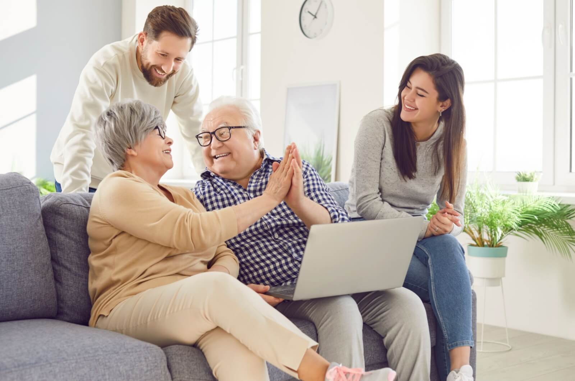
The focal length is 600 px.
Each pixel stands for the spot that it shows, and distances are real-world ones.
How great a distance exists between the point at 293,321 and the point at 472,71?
9.13 ft

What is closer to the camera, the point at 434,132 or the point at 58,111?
the point at 434,132

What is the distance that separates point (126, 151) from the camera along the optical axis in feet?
6.09

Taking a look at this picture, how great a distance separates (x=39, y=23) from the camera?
5.30m

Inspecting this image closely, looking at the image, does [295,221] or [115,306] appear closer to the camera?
[115,306]

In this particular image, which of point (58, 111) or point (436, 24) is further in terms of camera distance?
point (58, 111)

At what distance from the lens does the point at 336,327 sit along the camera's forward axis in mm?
1809

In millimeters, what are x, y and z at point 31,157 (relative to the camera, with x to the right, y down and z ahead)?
(-2210, -281, 5203)

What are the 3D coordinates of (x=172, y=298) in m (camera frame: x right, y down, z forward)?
(-0.31, 0.29, 1.59)

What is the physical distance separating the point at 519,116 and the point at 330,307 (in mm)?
2537

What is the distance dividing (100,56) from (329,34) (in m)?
2.16

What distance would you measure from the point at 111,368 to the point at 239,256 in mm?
733

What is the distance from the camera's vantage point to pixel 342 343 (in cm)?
178

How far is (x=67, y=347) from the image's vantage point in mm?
1434

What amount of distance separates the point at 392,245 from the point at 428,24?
2734 millimetres

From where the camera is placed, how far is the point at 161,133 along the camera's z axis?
1.93 metres

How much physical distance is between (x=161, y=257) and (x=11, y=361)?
1.73 feet

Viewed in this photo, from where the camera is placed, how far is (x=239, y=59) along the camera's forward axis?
5.39 meters

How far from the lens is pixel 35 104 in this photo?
5.25 meters

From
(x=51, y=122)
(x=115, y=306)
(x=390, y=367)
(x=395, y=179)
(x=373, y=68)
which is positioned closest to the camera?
(x=115, y=306)

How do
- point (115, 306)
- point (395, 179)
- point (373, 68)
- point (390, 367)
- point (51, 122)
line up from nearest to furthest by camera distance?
1. point (115, 306)
2. point (390, 367)
3. point (395, 179)
4. point (373, 68)
5. point (51, 122)

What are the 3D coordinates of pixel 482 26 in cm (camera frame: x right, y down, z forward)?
(130, -110, 403)

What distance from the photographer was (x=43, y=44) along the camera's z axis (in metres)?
5.34
